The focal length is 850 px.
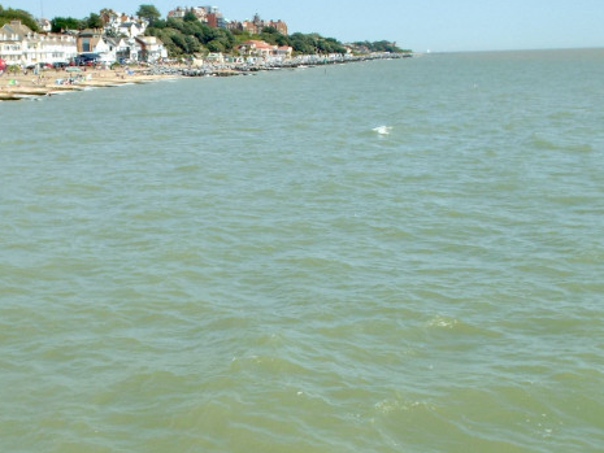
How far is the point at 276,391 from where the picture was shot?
11827mm

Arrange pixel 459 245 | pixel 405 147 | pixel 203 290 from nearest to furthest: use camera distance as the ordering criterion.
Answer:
pixel 203 290 < pixel 459 245 < pixel 405 147

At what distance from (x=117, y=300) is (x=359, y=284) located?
4.70 m

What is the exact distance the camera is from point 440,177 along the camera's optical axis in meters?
29.9

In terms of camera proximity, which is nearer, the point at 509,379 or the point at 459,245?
the point at 509,379

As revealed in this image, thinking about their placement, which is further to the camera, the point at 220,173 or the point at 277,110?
the point at 277,110

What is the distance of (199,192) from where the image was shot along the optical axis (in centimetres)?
2728

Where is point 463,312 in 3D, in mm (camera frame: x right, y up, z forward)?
(2752, -1480, 15084)

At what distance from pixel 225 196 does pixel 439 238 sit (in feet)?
27.2

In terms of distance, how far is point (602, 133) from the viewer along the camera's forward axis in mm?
42969

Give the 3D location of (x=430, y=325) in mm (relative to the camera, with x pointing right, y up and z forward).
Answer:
(2111, -1641, 14453)

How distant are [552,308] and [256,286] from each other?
5405 mm

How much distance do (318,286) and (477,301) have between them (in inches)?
118

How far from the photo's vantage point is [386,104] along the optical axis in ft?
234

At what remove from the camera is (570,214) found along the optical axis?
23.2m

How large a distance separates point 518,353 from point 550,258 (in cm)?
574

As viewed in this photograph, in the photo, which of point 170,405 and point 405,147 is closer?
point 170,405

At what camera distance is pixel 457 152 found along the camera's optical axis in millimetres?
36714

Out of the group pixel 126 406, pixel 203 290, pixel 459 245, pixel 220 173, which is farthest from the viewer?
pixel 220 173

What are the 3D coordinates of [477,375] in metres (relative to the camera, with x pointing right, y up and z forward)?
(2.46, -2.12, 12.41)

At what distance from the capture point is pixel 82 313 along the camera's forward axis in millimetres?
14778

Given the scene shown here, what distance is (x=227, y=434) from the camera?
34.9 ft

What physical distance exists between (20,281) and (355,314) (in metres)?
6.81
